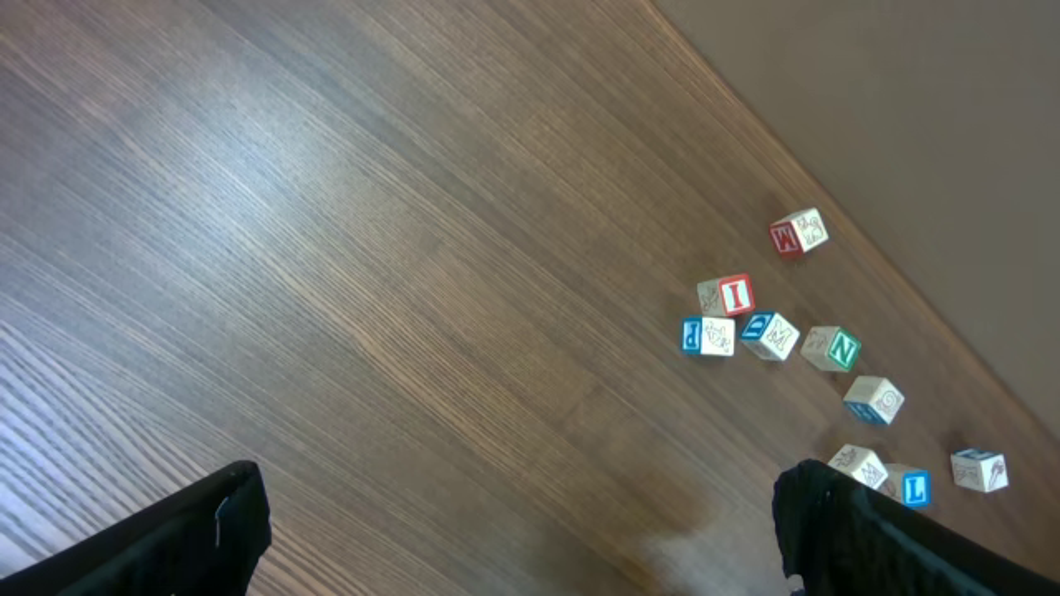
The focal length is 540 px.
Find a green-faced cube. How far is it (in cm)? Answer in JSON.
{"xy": [830, 346], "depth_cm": 46.2}
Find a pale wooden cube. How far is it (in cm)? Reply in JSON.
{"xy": [855, 461], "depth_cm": 46.8}
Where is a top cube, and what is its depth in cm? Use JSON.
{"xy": [797, 232], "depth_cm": 45.9}
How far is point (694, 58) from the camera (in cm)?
48.0
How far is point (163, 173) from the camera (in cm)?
35.9
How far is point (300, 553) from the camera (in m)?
0.365
